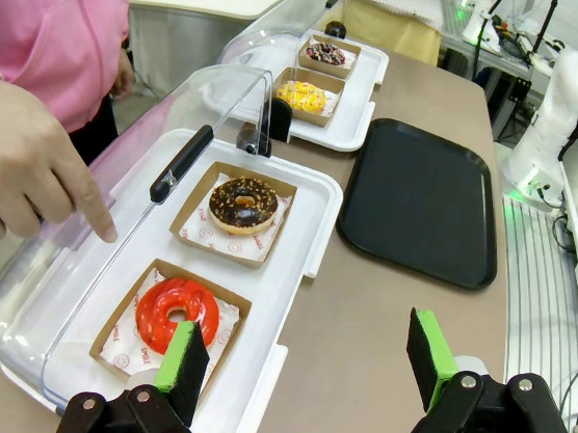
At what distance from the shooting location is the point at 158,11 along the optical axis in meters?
1.22

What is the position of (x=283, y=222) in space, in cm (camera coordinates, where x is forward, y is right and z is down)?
(51.9, -0.8, 0.9)

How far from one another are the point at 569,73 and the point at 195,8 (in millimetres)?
1056

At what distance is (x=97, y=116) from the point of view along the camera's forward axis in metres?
0.75

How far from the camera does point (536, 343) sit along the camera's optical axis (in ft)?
1.98

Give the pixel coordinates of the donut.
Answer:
(176, 315)

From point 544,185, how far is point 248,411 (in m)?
0.92

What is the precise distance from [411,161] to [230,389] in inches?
19.93

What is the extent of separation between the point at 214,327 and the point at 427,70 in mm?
904

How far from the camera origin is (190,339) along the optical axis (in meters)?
0.12

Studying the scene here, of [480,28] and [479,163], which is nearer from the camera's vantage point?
[479,163]

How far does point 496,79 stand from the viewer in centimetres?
170.0

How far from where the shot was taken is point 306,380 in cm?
39.8

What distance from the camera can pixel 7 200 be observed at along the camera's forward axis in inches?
7.43

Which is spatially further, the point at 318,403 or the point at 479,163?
the point at 479,163

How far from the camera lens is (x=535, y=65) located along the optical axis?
1.47m

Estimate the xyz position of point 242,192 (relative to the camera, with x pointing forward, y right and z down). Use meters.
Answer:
(0.519, -0.064, -0.033)

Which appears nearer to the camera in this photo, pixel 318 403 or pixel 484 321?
pixel 318 403
